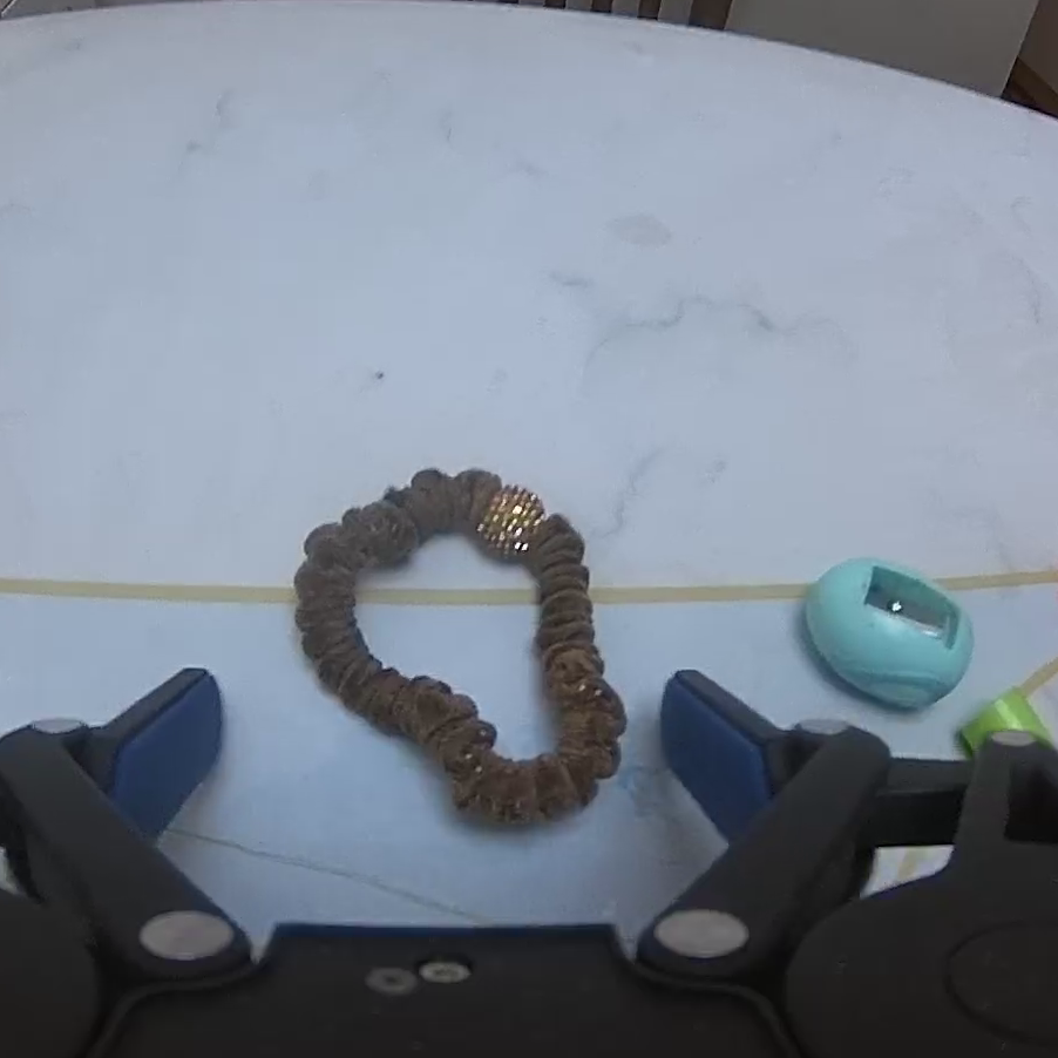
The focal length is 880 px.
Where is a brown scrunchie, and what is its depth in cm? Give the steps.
Pixel: (475, 502)
Edge pixels: (323, 684), (592, 618)
Apparent size = sqrt((592 - 323)^2 + (684 - 618)^2) = 277 px
Physical size: about 5.5 cm
Depth = focal length * physical size / apparent size = 880 * 5.5 / 277 = 17.5 cm
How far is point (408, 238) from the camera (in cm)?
25.8
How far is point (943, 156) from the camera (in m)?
0.330
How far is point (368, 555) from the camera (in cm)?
18.1
